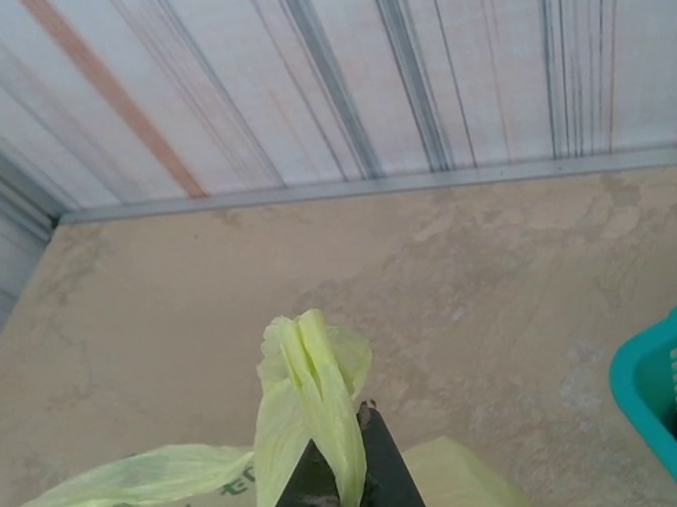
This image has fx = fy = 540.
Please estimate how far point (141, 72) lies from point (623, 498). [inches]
24.0
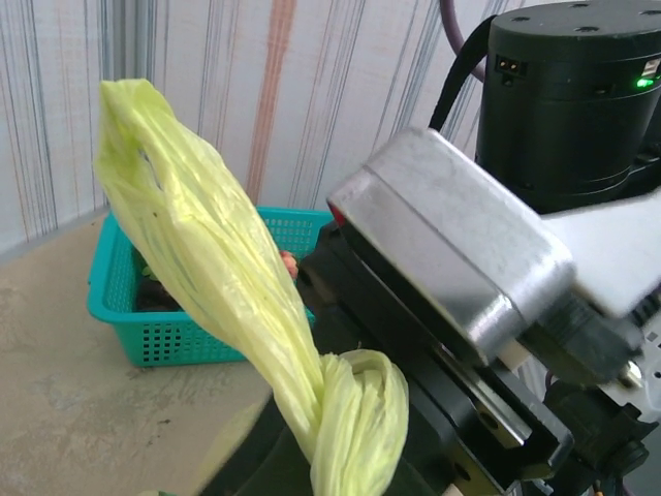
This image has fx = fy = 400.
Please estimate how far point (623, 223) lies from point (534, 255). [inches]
0.9
